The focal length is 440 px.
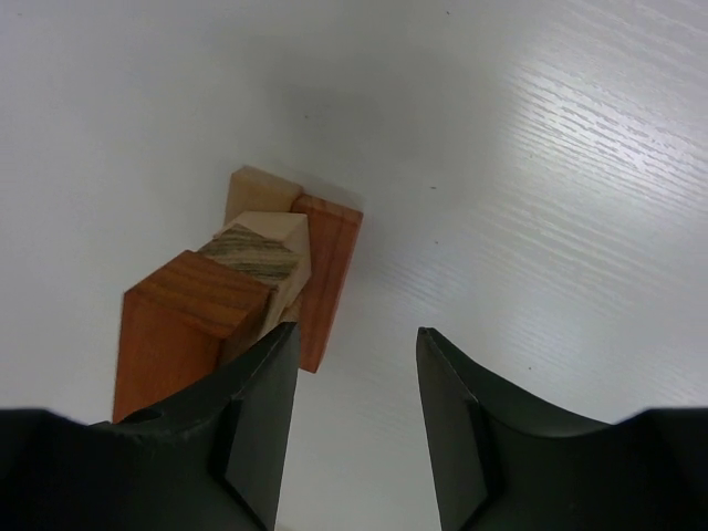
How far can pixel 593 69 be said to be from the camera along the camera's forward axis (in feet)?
0.51

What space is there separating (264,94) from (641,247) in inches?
6.69

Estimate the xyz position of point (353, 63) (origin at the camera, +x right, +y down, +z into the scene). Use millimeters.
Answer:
(-4, -82, 172)

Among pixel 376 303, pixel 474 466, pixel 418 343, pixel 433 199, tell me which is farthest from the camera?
pixel 376 303

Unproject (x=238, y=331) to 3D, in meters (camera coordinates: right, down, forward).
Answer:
(-0.034, 0.016, 0.119)

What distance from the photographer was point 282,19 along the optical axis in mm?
170

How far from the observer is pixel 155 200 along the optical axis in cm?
21.9

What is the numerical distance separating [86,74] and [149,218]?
0.07 metres

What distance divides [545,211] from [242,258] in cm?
12.3

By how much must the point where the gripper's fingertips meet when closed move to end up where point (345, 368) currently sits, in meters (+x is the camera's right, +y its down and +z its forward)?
(-0.006, 0.032, 0.091)

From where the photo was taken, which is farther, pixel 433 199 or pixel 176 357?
pixel 433 199

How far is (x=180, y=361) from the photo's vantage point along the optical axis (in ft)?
0.38

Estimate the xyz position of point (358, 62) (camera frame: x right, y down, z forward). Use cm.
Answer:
(-0.1, -8.2, 17.1)

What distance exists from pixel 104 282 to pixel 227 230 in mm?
141

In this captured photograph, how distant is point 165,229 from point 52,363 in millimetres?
154

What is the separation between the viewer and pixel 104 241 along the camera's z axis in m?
0.24

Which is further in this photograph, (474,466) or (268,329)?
(268,329)

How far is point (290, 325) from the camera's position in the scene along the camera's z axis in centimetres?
13.5

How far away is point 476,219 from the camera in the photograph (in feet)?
0.62

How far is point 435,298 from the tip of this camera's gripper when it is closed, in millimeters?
72

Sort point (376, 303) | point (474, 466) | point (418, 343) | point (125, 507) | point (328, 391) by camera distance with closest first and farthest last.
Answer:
point (125, 507) < point (474, 466) < point (418, 343) < point (376, 303) < point (328, 391)

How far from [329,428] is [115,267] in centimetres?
15.5

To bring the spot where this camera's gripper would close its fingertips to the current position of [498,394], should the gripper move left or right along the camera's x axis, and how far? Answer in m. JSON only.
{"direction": "right", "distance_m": 0.029}

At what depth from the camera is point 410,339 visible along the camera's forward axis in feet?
0.73

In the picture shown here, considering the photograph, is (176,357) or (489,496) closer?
(489,496)

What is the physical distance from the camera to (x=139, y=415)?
2.78 inches

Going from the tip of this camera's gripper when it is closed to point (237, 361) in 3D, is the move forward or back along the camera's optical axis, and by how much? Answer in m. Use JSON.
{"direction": "back", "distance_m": 0.045}
